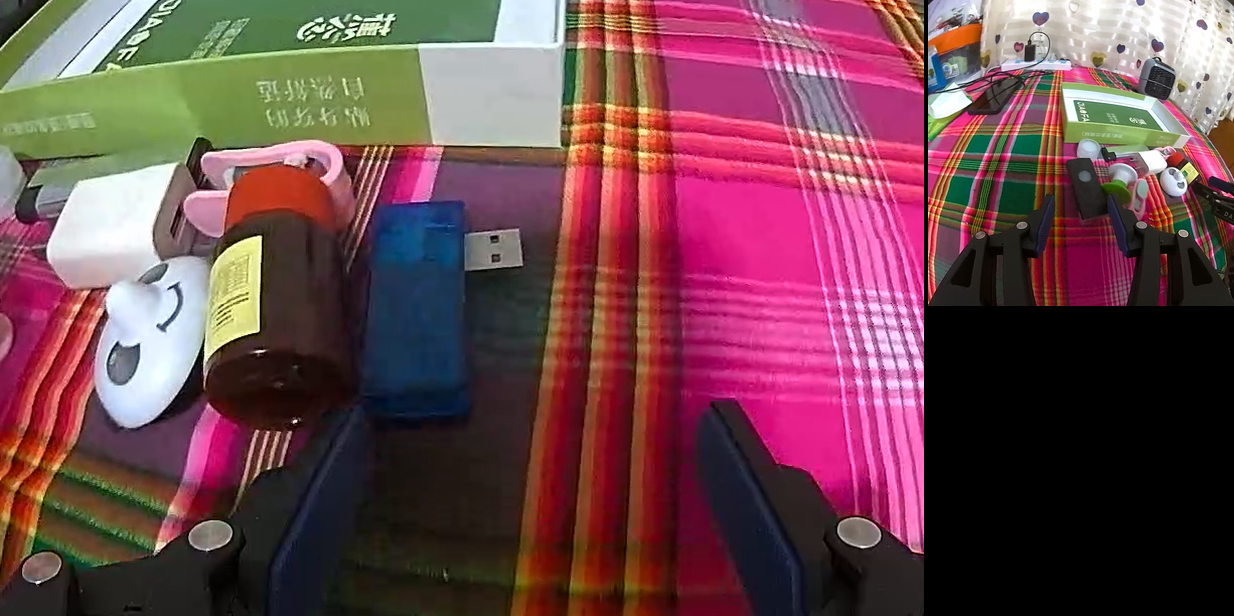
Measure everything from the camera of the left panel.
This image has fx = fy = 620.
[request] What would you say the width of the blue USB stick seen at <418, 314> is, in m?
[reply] 0.021 meters
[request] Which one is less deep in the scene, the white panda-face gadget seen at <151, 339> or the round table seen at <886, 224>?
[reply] the white panda-face gadget
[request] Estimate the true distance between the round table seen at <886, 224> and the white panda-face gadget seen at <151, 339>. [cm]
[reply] 19.1 centimeters
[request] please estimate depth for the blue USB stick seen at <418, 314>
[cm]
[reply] 13.0 centimeters
